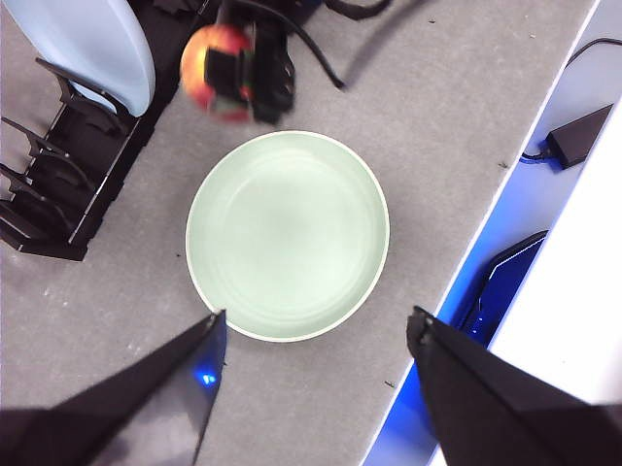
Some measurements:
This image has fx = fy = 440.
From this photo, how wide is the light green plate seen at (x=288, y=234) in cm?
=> Measured across, the light green plate seen at (x=288, y=234) comes to 19.9 cm.
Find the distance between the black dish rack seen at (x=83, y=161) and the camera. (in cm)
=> The camera sees the black dish rack seen at (x=83, y=161) at a depth of 50.5 cm.
